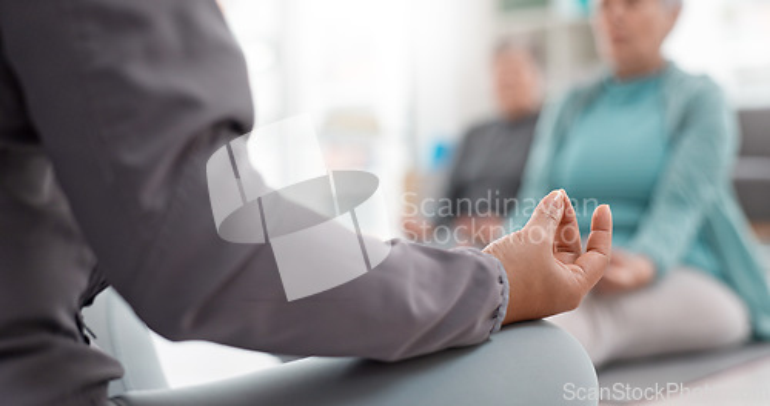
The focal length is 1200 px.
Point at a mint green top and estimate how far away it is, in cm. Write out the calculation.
Position in the image: (621, 160)
Edge pixels: (602, 82), (684, 263)
Size in pixels = sqrt((684 - 602)^2 + (263 - 82)^2) = 199 px
True size: about 39.4 cm
Distance = focal length * true size / size in pixels = 1200 * 39.4 / 199 = 237.6 cm
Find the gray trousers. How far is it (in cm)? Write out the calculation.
Position in the image: (659, 319)
Edge pixels: (550, 320), (746, 309)
Size in pixels = sqrt((746 - 550)^2 + (320 - 309)^2) = 196 px
True size: about 38.2 cm
Distance = focal length * true size / size in pixels = 1200 * 38.2 / 196 = 233.9 cm
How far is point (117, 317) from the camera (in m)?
1.72
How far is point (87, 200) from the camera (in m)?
1.28
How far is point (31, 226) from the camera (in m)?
1.35
